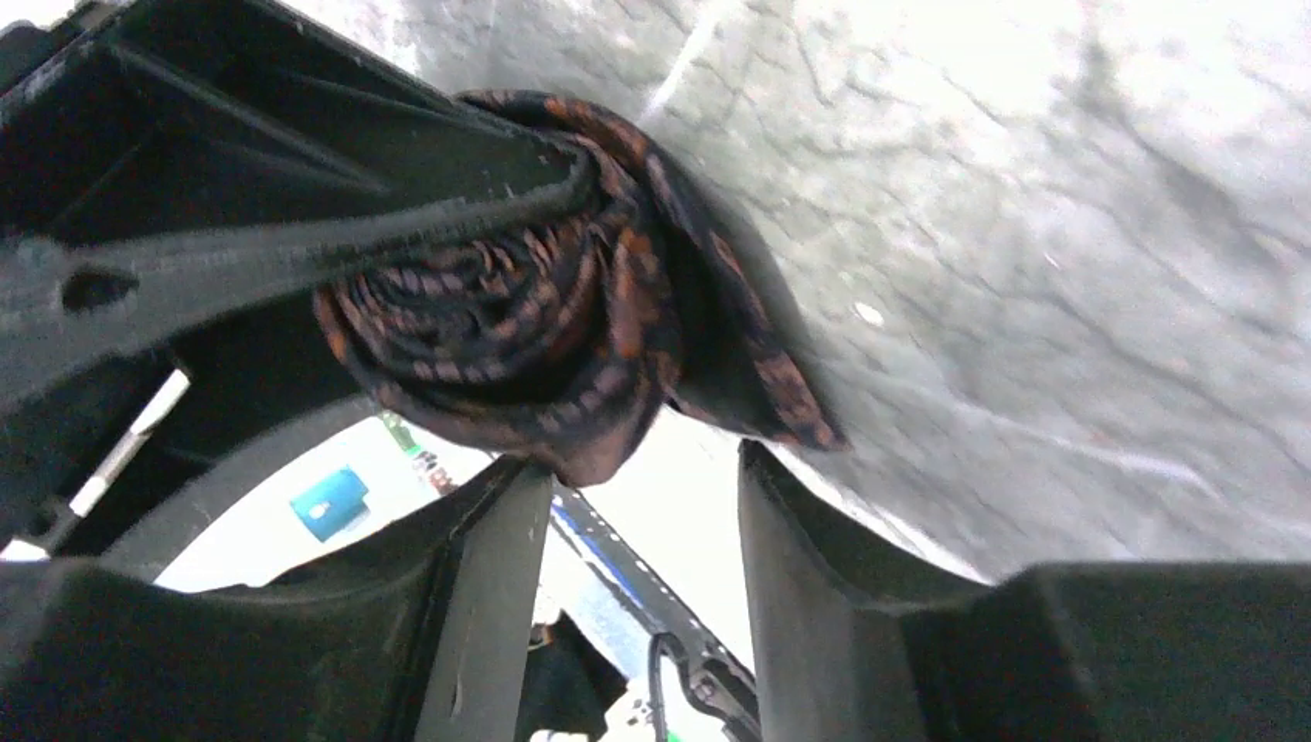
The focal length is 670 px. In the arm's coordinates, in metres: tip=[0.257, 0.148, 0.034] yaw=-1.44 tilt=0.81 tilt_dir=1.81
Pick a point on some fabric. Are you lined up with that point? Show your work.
Fabric: pixel (526, 339)
Going straight down, the gripper lands at: (694, 408)
Offset right in the image ≈ -0.015 m
Offset up in the image ≈ 0.037 m
Image right, in the arm's axes = (cos(yaw), sin(yaw)) = (cos(-1.44), sin(-1.44)) = (0.130, -0.991)
Image up, in the arm's axes = (-sin(yaw), cos(yaw)) = (0.991, 0.130)
Move = offset right × image right + offset up × image up = -0.015 × (0.130, -0.991) + 0.037 × (0.991, 0.130) = (0.035, 0.020) m
New position = tip + move = (0.257, 0.148) + (0.035, 0.020) = (0.292, 0.168) m
Length of the move = √(0.035² + 0.020²) = 0.040 m
Lined up (within 0.02 m)? 0.040 ≥ 0.02, so no
